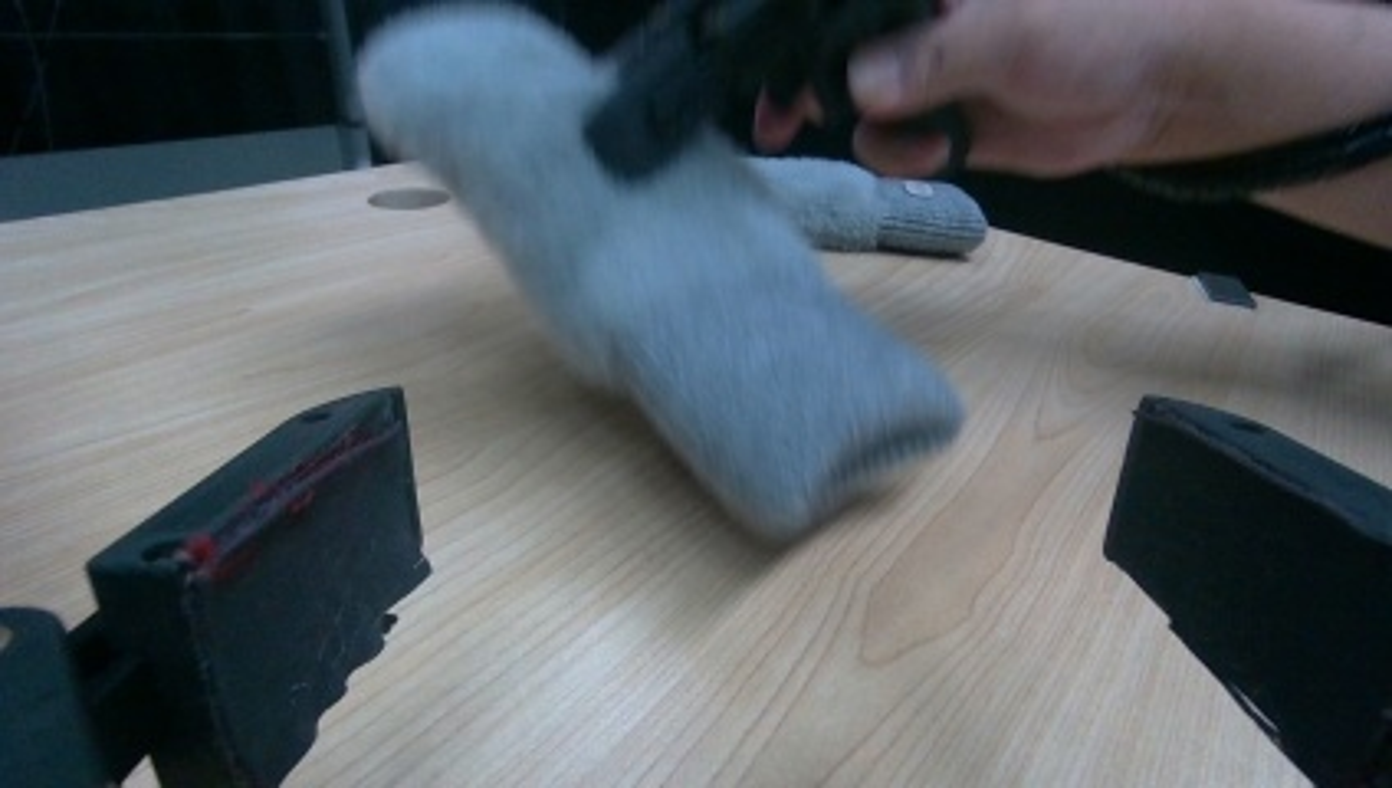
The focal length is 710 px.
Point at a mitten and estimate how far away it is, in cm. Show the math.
Pixel: (723, 313)
Edges: (549, 337), (744, 161)
Span in pixels = sqrt((744 - 549)**2 + (337 - 161)**2) = 263 px
Actual span ~ 7.6 cm
Depth = focal length * actual span / span in pixels = 710 * 7.6 / 263 = 20.5 cm
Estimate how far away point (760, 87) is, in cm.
19.1
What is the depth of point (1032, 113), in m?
0.237
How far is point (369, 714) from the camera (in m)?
0.142
